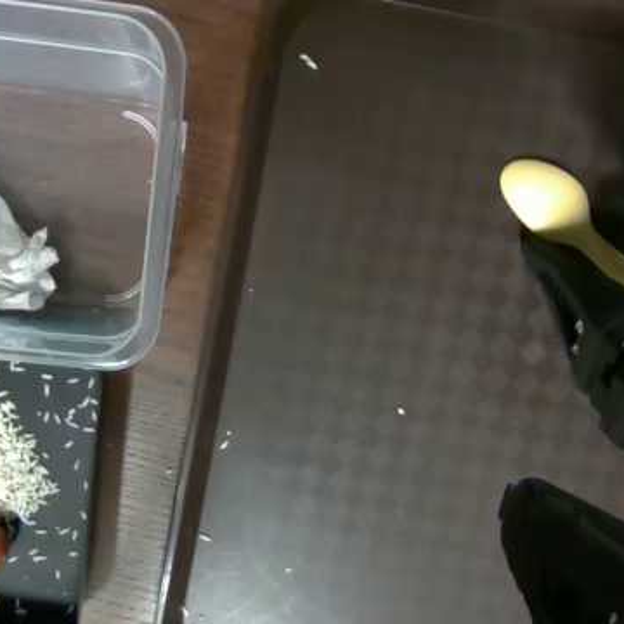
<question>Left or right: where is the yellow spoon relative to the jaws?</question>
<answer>Right</answer>
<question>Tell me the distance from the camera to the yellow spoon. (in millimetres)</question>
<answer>Roughly 297 mm</answer>
